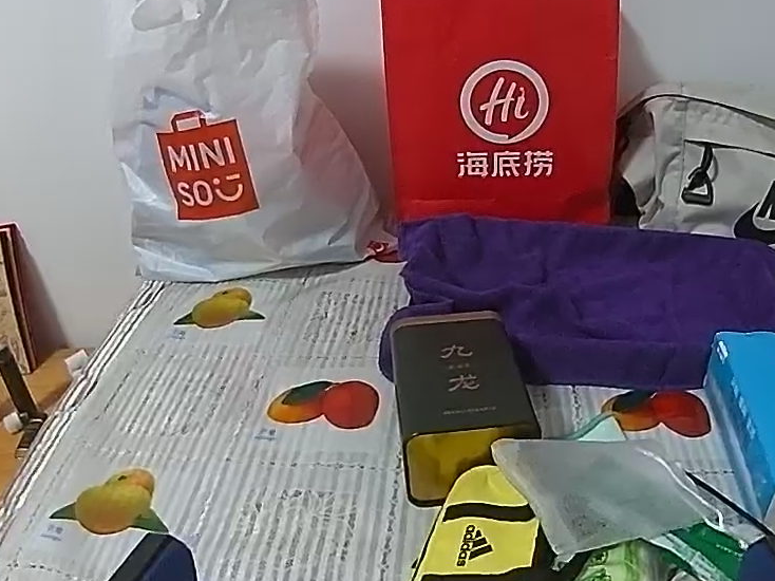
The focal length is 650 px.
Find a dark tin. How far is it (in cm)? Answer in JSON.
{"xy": [460, 380], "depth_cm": 39.8}
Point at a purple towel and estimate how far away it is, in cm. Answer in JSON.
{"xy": [584, 298], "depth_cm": 58.5}
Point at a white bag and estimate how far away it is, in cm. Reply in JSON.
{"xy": [228, 129], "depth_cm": 50.7}
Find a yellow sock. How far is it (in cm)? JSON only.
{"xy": [468, 560], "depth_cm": 32.6}
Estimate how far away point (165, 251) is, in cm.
60.5
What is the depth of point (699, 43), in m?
0.677
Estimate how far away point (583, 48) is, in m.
0.570
